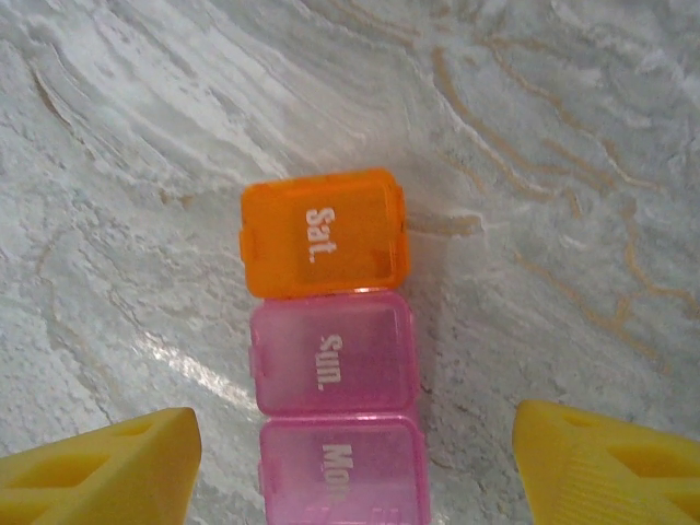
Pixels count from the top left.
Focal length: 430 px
Give me the range from the camera to the spot at pixel (51, 395). (Unit: centimetres)
=> 14.0
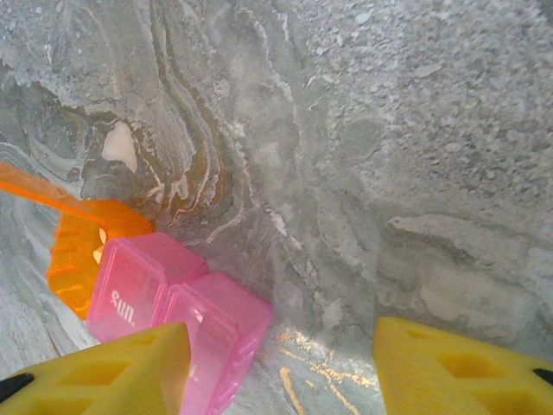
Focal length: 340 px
Give me the range from the camera to the spot at pixel (303, 51). (Unit: centimetres)
=> 9.9
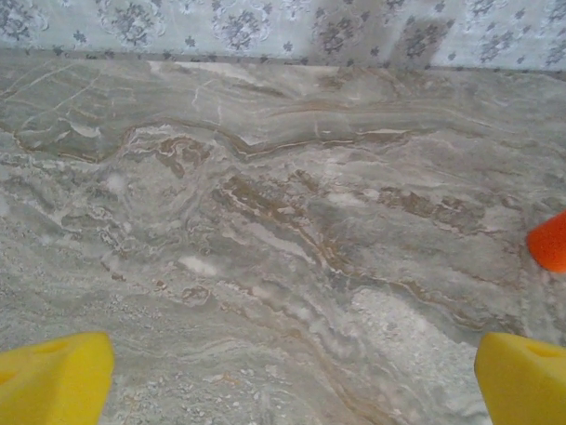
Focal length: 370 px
Give me the range from the camera to the spot at pixel (363, 106). (Unit: centimetres)
=> 44.0
